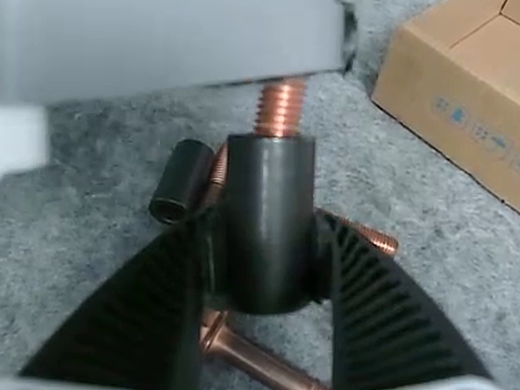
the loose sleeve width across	1.9 centimeters
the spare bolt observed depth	18.8 centimeters
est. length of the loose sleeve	3.8 centimeters
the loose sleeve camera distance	22.8 centimeters
